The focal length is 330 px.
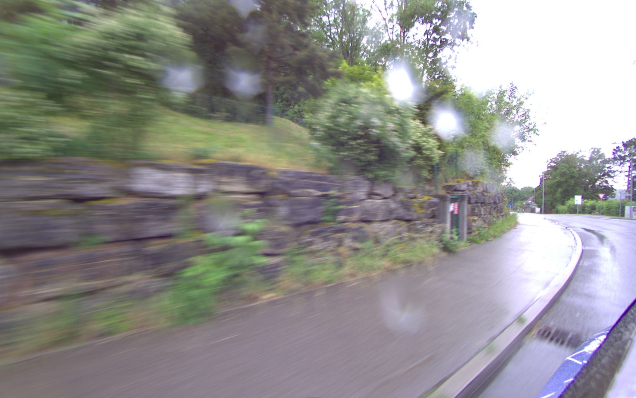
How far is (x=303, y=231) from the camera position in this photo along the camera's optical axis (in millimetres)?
5300

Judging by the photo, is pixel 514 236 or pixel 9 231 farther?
pixel 514 236

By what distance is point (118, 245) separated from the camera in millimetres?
3401

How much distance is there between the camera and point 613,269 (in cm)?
708

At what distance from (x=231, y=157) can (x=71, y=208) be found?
88.1 inches

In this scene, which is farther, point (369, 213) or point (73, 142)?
point (369, 213)

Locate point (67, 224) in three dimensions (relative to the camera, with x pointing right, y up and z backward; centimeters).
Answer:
(-234, -26, -313)

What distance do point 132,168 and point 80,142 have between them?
53cm

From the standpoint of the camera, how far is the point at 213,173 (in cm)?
428

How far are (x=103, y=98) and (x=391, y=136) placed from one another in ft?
15.8

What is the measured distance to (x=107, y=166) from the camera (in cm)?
357

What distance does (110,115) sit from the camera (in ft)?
12.1

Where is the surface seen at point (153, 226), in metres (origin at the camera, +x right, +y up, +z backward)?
(-1.80, -0.34, -3.69)

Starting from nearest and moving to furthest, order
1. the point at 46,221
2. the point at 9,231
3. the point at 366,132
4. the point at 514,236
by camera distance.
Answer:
the point at 9,231, the point at 46,221, the point at 366,132, the point at 514,236

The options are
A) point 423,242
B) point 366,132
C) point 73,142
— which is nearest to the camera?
point 73,142

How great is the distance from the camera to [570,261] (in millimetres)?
7312

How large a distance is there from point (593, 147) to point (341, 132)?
96.0 metres

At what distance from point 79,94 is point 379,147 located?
4743 mm

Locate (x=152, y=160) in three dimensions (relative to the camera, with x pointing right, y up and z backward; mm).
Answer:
(-1860, 384, -3799)

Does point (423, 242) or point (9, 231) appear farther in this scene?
point (423, 242)

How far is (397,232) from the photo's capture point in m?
6.43

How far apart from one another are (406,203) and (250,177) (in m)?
3.95

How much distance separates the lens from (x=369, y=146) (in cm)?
625
